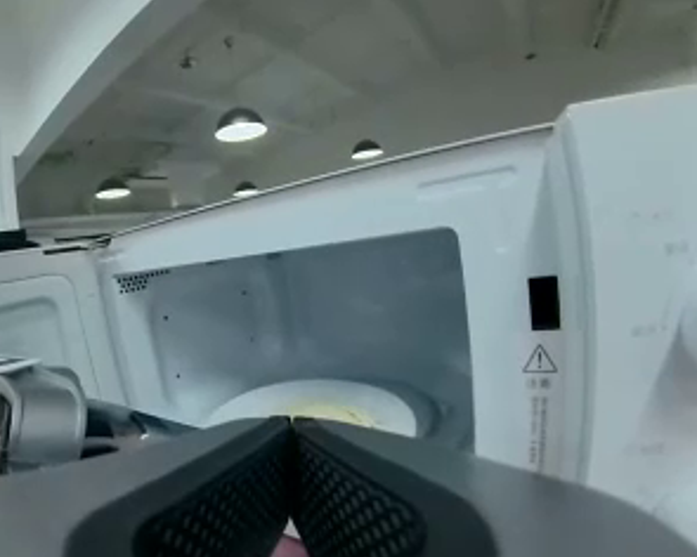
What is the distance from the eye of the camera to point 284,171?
22.913 feet

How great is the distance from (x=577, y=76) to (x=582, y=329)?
6537 mm

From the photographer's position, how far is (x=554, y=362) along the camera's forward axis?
0.14m

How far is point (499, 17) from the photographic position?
3806 millimetres

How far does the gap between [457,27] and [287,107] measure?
2.90 m

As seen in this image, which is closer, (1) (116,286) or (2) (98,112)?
(1) (116,286)

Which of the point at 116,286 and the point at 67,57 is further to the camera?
the point at 67,57

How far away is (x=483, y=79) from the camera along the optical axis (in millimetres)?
5217

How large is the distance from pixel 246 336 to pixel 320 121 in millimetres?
6764

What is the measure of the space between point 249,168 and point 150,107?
3.21 metres

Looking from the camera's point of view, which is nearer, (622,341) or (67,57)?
(622,341)

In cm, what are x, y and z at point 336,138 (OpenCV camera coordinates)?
(-18.5, -265.1, 641.5)

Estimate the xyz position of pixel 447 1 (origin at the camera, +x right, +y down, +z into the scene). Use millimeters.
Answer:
(1237, -3149, 3411)

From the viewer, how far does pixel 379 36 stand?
4.01 metres

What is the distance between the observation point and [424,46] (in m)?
4.40

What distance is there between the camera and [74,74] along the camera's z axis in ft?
5.08

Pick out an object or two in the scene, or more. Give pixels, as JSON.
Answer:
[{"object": "plate", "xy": [315, 404]}]

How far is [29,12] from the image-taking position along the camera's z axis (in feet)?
6.25
